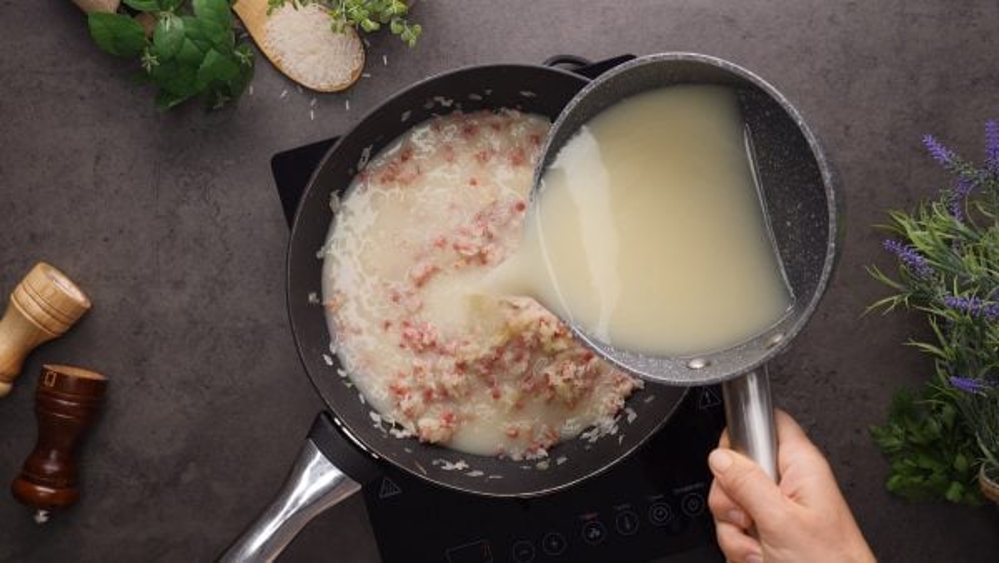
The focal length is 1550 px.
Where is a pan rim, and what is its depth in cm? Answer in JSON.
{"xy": [302, 330], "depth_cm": 98.9}
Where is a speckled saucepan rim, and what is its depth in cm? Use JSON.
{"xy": [781, 328], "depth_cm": 85.7}
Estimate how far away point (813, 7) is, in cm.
106.2
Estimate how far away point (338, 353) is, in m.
1.023
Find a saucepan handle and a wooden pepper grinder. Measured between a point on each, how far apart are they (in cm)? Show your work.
Saucepan handle: pixel (751, 418), depth ≈ 88.5 cm
Wooden pepper grinder: pixel (59, 437), depth ≈ 103.5 cm
Gap across the image ≈ 44.0 cm
Depth gap = 103.5 - 88.5 = 15.0 cm
Distance = sqrt(gap across the image^2 + depth gap^2) = sqrt(44.0^2 + 15.0^2) = 46.5 cm
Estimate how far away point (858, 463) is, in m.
1.062
